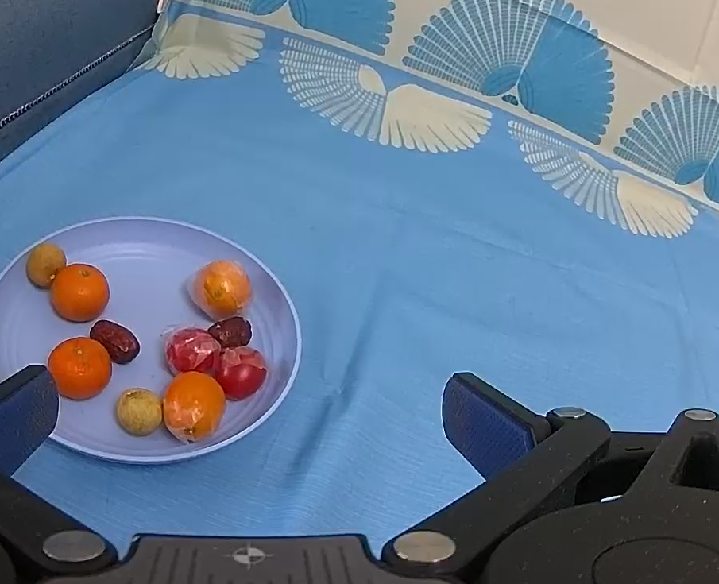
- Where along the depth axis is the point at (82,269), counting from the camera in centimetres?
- Somewhere near 34.6 cm.
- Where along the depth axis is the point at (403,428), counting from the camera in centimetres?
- Somewhere near 36.7 cm.
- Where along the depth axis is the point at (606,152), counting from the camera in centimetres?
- Somewhere near 72.2 cm.
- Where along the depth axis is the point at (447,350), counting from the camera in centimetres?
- Somewhere near 42.9 cm.
